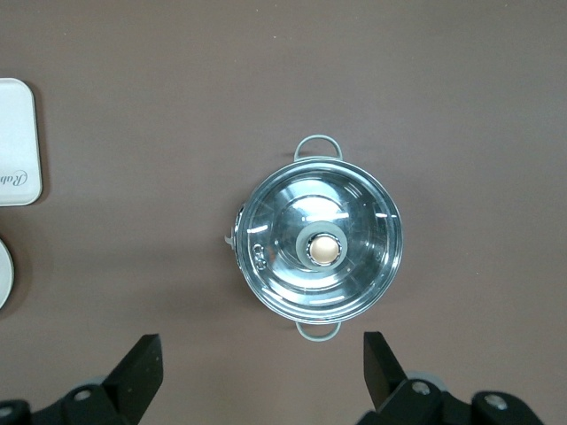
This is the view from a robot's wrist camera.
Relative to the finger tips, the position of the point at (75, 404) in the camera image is lower.
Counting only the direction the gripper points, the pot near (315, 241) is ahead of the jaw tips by 28.7 centimetres.
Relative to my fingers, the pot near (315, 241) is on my right.
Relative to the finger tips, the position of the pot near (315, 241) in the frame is higher.
